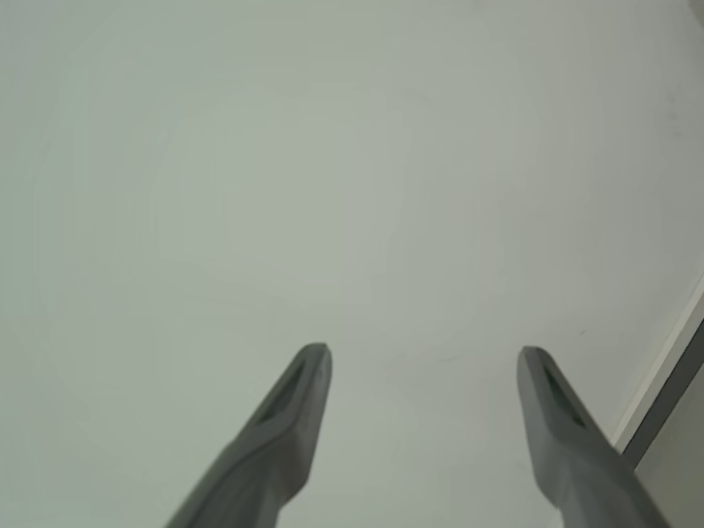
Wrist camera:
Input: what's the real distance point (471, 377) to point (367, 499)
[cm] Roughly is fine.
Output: 31 centimetres.
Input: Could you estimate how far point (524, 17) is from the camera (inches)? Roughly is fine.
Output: 19 inches.
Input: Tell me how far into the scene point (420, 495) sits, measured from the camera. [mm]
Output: 777 millimetres.
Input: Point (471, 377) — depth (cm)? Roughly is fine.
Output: 66 centimetres.
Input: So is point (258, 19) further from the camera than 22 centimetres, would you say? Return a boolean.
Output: True
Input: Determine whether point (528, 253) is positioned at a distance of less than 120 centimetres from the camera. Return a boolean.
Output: True
